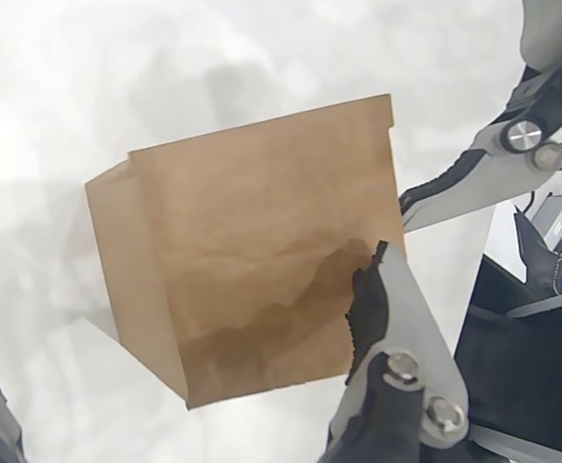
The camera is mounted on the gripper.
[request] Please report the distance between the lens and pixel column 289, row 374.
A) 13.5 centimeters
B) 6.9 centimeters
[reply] A
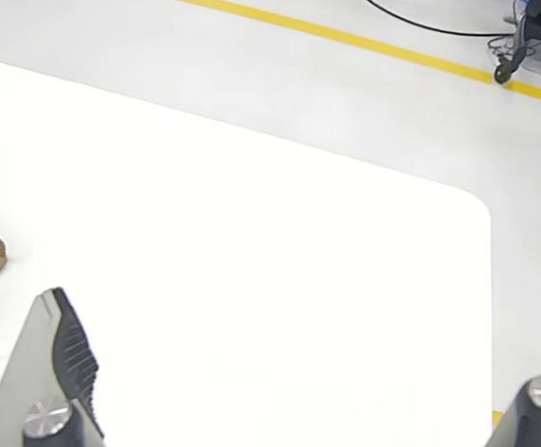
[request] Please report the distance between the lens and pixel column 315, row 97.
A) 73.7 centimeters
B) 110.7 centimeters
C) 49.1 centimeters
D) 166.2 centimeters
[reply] D
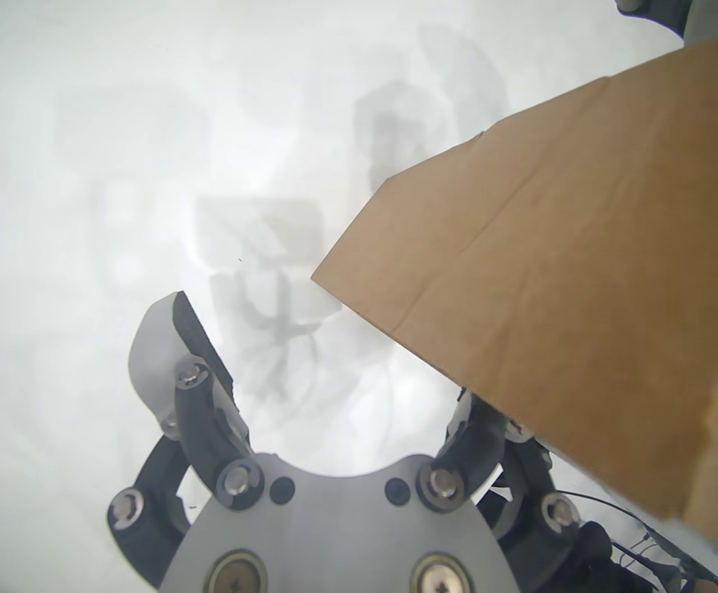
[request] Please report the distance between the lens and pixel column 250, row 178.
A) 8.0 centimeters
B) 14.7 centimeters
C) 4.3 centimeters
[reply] B
